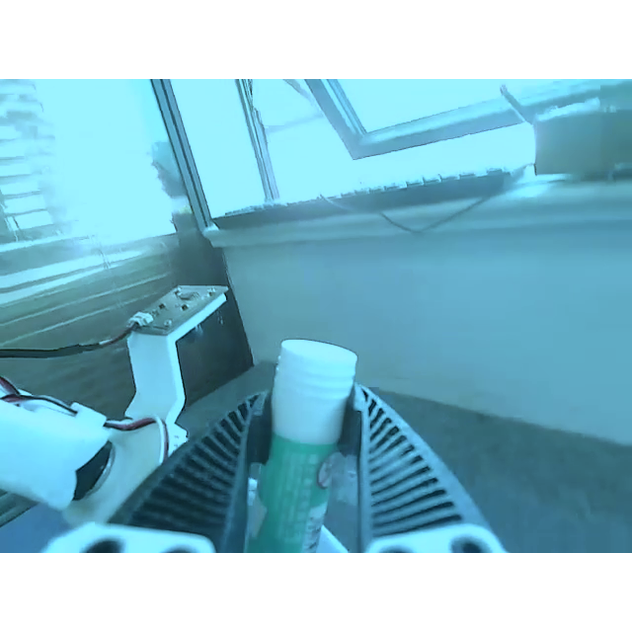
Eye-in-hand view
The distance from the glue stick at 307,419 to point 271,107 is 91 centimeters.
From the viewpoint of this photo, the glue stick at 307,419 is 12 centimeters away.
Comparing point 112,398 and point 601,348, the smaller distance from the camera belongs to point 601,348.
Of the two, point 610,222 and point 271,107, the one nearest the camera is point 610,222.
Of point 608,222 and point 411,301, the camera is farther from point 411,301.
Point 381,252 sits 59 centimeters from the camera.
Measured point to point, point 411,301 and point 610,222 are 24 centimeters apart.
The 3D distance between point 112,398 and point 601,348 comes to 68 centimeters.
